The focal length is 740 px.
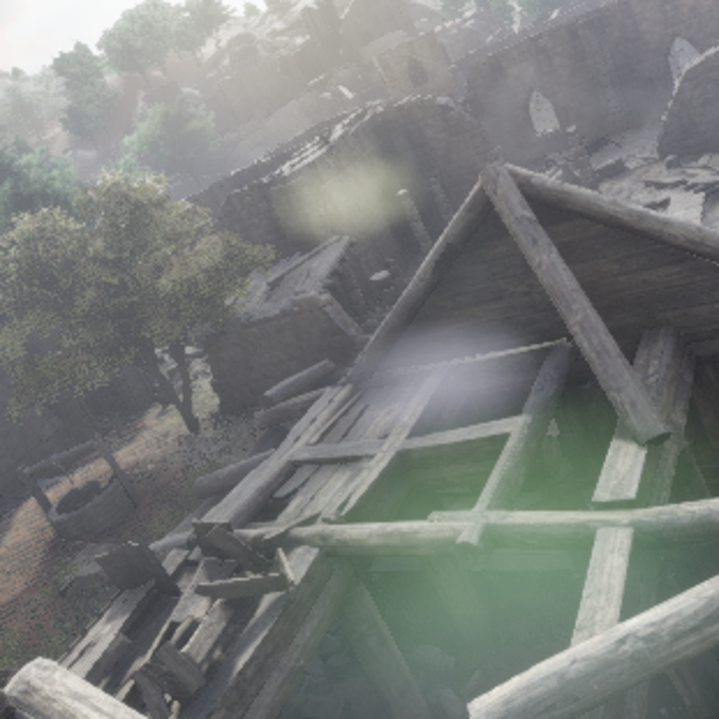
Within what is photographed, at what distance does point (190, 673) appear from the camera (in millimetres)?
8156

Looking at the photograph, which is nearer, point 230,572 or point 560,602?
point 230,572

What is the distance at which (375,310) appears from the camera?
30.3m

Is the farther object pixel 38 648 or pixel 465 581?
pixel 38 648

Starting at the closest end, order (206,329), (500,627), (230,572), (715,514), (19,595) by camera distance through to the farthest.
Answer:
1. (715,514)
2. (230,572)
3. (500,627)
4. (19,595)
5. (206,329)

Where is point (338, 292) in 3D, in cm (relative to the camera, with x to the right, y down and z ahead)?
(-81, -293, 3065)

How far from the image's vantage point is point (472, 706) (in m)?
6.45

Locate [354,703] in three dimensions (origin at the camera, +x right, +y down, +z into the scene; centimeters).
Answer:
(-3, 507, 1180)

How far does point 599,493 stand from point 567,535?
66cm

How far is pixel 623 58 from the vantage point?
3929cm

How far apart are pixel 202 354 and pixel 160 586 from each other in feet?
49.6

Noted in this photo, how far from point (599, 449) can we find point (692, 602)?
714cm

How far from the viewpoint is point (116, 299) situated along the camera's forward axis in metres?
18.2

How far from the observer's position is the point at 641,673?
615 centimetres

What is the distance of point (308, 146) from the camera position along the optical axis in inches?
1459

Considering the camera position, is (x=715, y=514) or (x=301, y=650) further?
(x=301, y=650)

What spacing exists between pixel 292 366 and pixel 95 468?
6.16 meters

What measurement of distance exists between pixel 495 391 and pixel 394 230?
25685 mm

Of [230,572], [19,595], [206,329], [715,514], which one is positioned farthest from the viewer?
[206,329]

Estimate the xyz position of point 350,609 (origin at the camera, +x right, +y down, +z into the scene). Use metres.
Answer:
(-0.10, 3.28, 10.43)

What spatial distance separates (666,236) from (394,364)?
5687mm

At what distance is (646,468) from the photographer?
8.68 m

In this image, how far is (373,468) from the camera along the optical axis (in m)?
11.4
